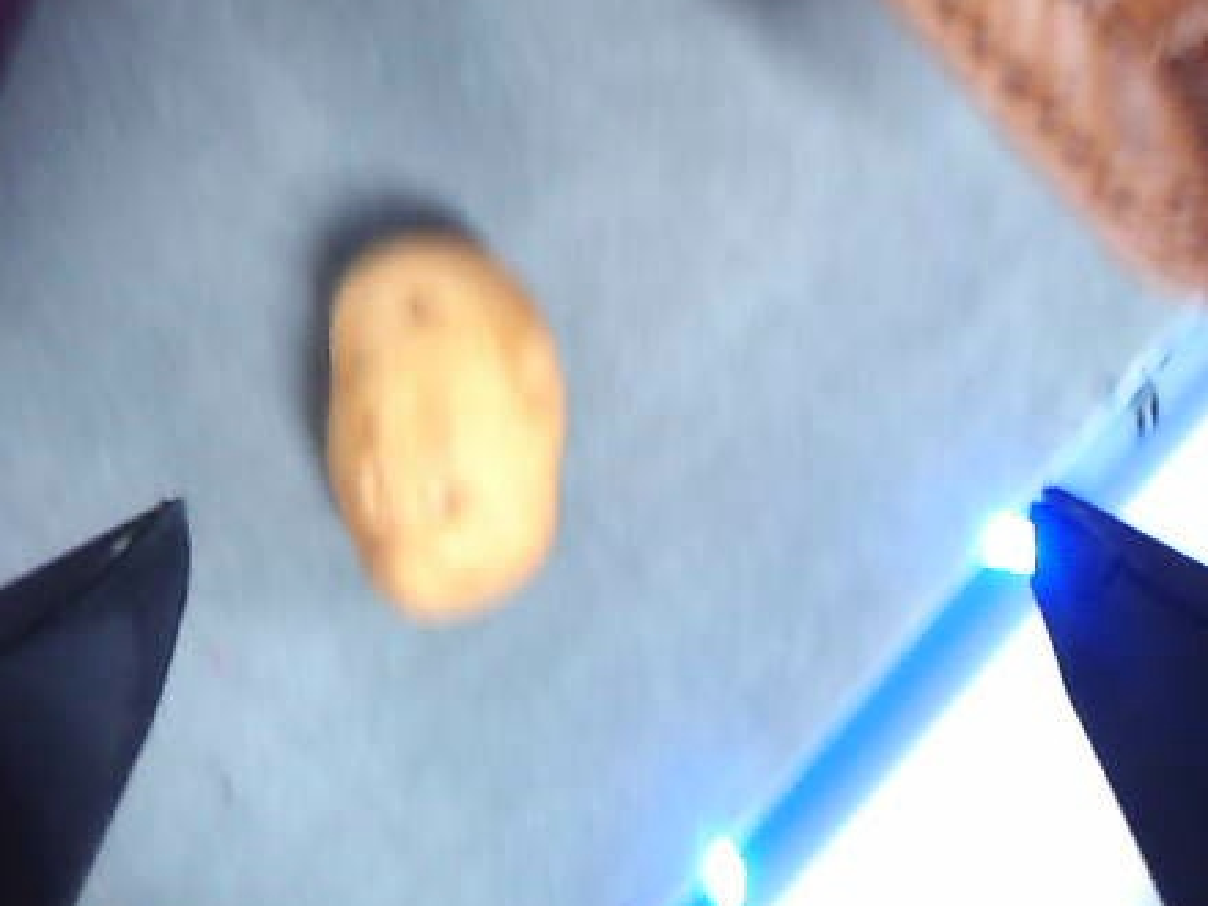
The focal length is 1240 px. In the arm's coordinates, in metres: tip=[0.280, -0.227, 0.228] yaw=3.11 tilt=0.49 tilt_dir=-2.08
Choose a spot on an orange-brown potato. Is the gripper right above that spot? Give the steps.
Orange-brown potato: pixel (443, 418)
Spot straight below the gripper: (446, 453)
Offset right in the picture ≈ -0.001 m
Offset up in the picture ≈ 0.008 m
Picture right, in the arm's axes = (cos(yaw), sin(yaw)) = (cos(3.11), sin(3.11)) = (-1.000, 0.032)
Picture up, in the arm's axes = (-sin(yaw), cos(yaw)) = (-0.032, -1.000)
Move = offset right * picture right + offset up * picture up = -0.001 * (-1.000, 0.032) + 0.008 * (-0.032, -1.000) = (0.001, -0.008) m
Target = tip + move = (0.280, -0.227) + (0.001, -0.008) = (0.281, -0.235) m
Length of the move = sqrt(0.001^2 + (-0.008)^2) = 0.008 m
Lined up (within 0.02 m)? 0.008 < 0.02, so yes
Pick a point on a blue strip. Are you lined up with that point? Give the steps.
Blue strip: pixel (921, 720)
Spot straight below the gripper: (446, 453)
Offset right in the picture ≈ 0.153 m
Offset up in the picture ≈ -0.087 m
Picture right, in the arm's axes = (cos(yaw), sin(yaw)) = (cos(3.11), sin(3.11)) = (-1.000, 0.032)
Picture up, in the arm's axes = (-sin(yaw), cos(yaw)) = (-0.032, -1.000)
Move = offset right * picture right + offset up * picture up = 0.153 * (-1.000, 0.032) + (-0.087) * (-0.032, -1.000) = (-0.150, 0.092) m
Target = tip + move = (0.280, -0.227) + (-0.150, 0.092) = (0.130, -0.135) m
Length of the move = sqrt((-0.150)^2 + 0.092^2) = 0.176 m
Lined up (within 0.02 m)? 0.176 >= 0.02, so no
